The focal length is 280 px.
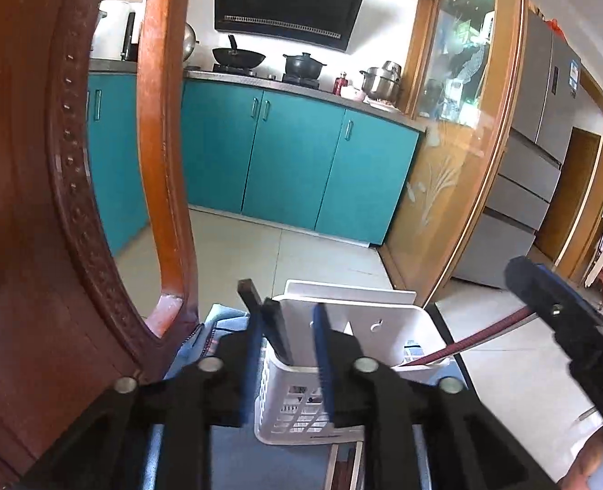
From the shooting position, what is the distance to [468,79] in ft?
3.064

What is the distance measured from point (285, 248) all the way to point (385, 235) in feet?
2.003

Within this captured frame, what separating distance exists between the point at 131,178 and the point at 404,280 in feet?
4.363

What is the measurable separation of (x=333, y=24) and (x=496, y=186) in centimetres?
135.6

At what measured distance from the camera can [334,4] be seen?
1196 mm

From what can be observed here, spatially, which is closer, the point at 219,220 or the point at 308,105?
the point at 308,105

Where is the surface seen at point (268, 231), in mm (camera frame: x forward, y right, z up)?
(1567, -186, 78)

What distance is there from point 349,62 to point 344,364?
193.5cm

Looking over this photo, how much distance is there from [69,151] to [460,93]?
4.616 feet

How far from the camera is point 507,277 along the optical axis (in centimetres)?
12.2

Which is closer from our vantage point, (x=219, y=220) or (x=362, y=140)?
(x=362, y=140)

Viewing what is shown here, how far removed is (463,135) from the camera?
0.988m

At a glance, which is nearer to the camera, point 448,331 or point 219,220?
point 448,331

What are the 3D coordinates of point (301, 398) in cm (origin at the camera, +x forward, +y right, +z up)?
(19.5, 0.2, -11.9)

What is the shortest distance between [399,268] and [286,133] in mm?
899

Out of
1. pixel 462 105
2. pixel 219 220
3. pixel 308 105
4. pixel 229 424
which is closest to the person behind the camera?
pixel 229 424

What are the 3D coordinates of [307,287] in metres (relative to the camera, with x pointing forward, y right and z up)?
(0.229, 0.005, -0.035)

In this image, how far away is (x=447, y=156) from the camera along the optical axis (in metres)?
1.104

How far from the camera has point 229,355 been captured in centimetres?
8.8

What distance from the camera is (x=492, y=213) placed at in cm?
137.0

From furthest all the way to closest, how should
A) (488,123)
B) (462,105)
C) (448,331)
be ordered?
(448,331), (462,105), (488,123)

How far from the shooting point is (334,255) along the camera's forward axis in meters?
1.510

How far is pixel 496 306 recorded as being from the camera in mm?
1449
